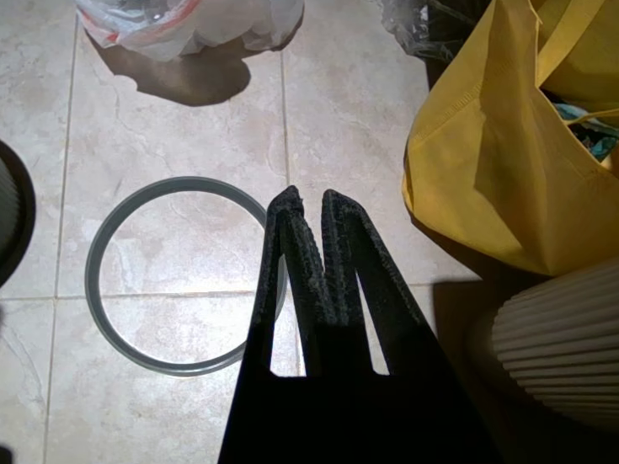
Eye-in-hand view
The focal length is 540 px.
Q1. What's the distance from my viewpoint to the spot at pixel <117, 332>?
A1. 29.4 inches.

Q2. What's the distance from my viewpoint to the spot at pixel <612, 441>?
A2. 31.4 inches.

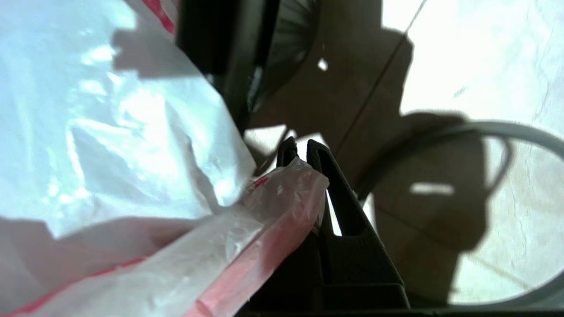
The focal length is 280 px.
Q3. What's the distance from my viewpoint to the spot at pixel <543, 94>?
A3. 9.9 inches.

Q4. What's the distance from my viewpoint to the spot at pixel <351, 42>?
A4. 11.0 inches.

